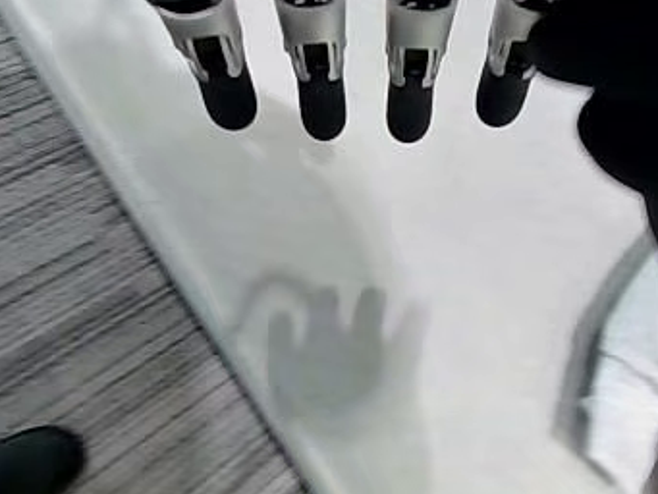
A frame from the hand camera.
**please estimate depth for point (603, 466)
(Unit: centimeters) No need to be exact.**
29 centimeters.

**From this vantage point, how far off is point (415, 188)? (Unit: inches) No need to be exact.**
11 inches.

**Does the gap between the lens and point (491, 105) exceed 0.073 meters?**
Yes.

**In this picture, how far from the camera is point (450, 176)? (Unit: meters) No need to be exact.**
0.28 meters.

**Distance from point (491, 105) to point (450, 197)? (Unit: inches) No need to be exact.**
Around 5 inches.

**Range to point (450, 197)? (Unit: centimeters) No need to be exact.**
Approximately 28 centimeters.

